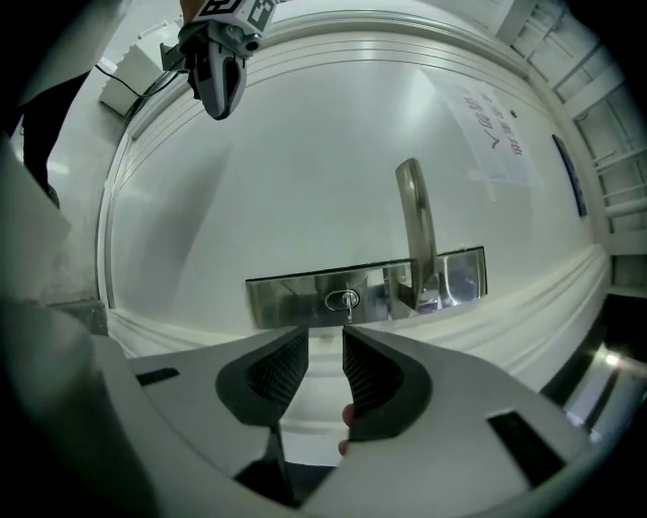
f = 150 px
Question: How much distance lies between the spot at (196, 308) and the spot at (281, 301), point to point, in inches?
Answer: 6.4 inches

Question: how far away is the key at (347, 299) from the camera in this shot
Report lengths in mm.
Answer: 163 millimeters

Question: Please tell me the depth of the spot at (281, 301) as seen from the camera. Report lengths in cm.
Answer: 17.4 centimeters

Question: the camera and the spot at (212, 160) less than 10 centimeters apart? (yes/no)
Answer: No

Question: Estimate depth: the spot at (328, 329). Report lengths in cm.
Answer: 16.5 centimeters

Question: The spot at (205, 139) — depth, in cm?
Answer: 20.5 centimeters

